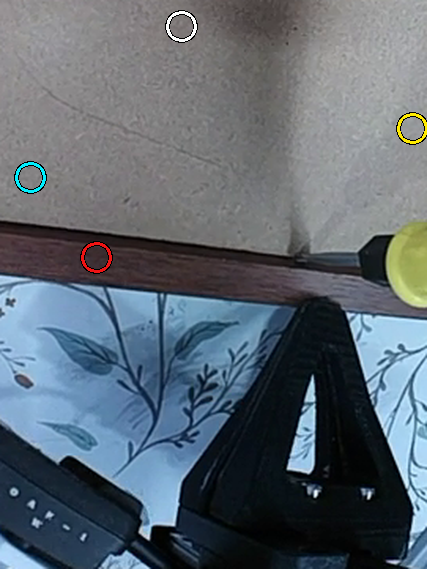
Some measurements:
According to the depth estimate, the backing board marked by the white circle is 0.140 metres from the camera.
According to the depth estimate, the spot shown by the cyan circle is 0.156 metres from the camera.
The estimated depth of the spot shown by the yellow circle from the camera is 0.161 metres.
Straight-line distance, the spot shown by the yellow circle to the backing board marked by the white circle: 0.080 metres.
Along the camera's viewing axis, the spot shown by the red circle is 0.165 metres out.
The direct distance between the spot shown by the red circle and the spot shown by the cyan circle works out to 0.033 metres.
